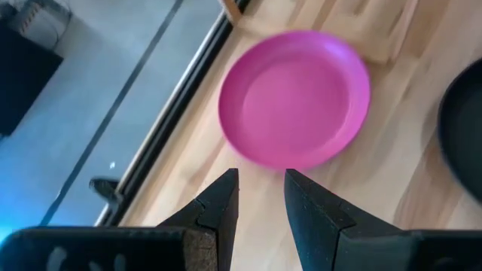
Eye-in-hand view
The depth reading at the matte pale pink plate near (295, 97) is 333 millimetres.
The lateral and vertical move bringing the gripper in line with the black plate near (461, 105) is 218 millimetres right and 1 millimetre up.
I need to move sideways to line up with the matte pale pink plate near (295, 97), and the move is 61 millimetres right.
